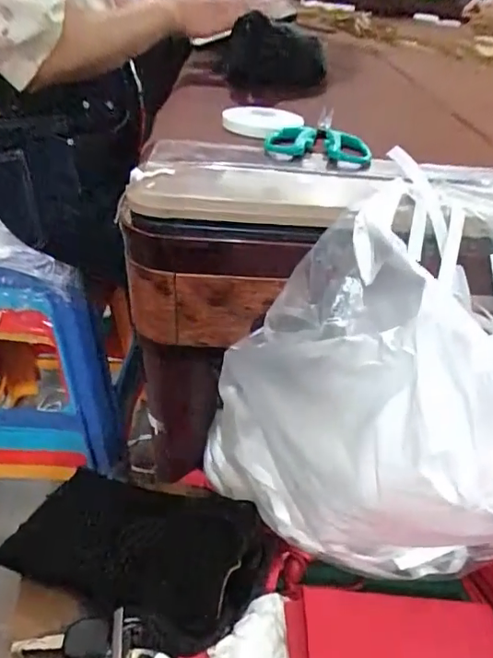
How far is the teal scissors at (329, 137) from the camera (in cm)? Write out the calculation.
Edges: (264, 140), (372, 156)
Actual span across the view ≈ 10.6 cm
Apparent span = √((372 − 264)² + (156 − 140)²) = 109 px
Focal length ≈ 530 px
Depth = focal length × actual span / apparent span = 530 × 10.6 / 109 = 51.5 cm
